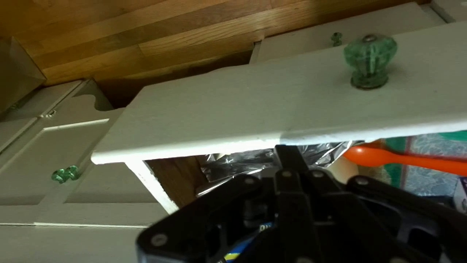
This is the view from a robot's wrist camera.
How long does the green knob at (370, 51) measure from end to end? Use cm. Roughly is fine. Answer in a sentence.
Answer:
I'd put the green knob at (370, 51) at 4 centimetres.
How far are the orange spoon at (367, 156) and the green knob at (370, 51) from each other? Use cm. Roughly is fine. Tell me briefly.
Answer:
Around 10 centimetres, point to point.
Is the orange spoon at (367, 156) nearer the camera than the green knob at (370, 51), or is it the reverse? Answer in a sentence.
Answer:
That's the green knob.
